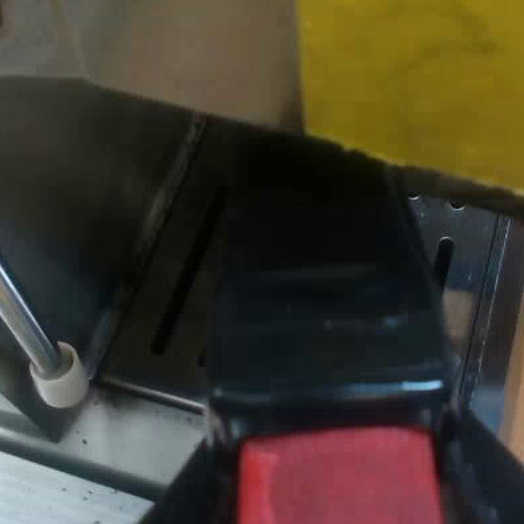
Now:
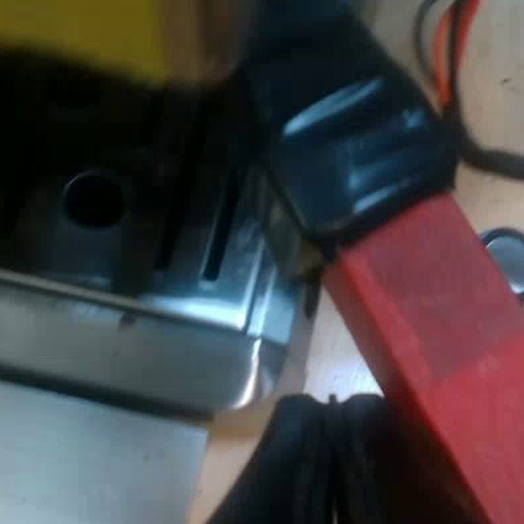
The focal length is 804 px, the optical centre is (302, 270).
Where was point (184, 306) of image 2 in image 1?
hidden
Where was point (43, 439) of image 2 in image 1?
out of view
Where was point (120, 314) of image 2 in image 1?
hidden
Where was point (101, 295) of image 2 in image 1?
hidden
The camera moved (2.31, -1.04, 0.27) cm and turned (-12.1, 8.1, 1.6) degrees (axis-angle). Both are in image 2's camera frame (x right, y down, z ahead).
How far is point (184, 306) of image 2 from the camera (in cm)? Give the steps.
Same point in image 1: hidden, so can't triangulate
Depth ≈ 24.3 cm
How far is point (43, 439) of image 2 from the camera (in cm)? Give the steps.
Same point in image 1: out of view, so can't triangulate
Depth ≈ 23.2 cm
